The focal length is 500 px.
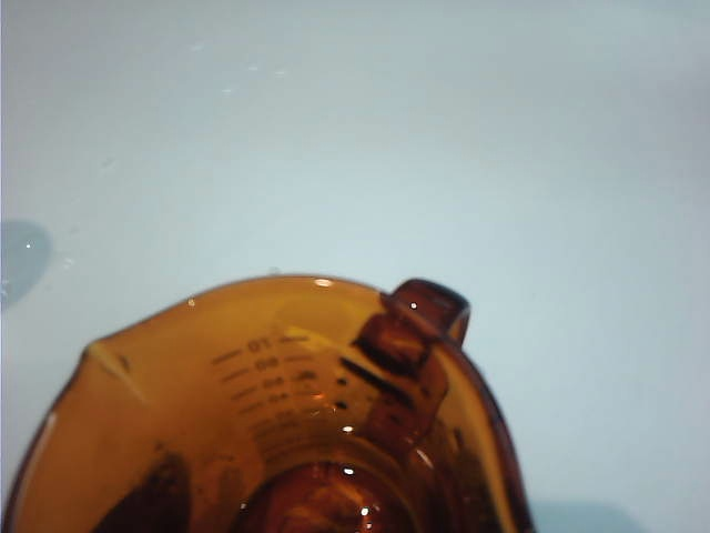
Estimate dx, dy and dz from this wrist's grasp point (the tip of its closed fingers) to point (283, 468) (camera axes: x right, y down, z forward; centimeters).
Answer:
(-0.8, 0.7, 1.4)

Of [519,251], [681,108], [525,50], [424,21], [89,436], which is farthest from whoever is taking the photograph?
[424,21]

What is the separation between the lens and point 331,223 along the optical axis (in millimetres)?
171

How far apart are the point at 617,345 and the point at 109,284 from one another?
5.95 inches

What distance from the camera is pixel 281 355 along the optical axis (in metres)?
0.085

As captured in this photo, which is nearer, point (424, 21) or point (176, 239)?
point (176, 239)

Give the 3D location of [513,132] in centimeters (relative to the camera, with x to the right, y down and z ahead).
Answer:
(5.8, -5.0, 19.3)

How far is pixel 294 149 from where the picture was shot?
7.75 inches

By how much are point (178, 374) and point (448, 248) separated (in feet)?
0.337

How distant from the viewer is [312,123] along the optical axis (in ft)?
0.677

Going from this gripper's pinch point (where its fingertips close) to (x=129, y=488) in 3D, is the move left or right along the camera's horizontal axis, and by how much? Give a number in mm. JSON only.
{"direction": "left", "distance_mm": 24}

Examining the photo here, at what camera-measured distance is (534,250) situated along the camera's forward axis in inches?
6.18

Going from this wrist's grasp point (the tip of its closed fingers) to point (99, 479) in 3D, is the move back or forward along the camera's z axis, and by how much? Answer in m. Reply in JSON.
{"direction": "back", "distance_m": 0.030}

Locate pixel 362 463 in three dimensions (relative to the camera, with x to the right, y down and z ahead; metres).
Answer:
(0.000, 0.043, 0.109)

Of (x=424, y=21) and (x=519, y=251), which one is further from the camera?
(x=424, y=21)

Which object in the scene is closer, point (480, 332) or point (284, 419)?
point (284, 419)

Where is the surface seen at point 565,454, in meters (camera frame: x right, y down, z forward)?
(0.048, 0.044, 0.119)

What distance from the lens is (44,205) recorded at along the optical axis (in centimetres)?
18.7

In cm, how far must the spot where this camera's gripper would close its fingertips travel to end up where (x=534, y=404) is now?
6.1

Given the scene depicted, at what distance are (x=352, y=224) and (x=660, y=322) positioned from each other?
95mm

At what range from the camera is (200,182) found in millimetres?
189

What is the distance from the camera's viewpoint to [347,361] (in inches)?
3.36

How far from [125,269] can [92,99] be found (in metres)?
0.111

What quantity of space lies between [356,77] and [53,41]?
171 millimetres

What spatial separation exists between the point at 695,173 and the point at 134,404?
0.603ft

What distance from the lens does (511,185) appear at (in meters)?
0.175

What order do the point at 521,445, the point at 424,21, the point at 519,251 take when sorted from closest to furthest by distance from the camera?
the point at 521,445 < the point at 519,251 < the point at 424,21
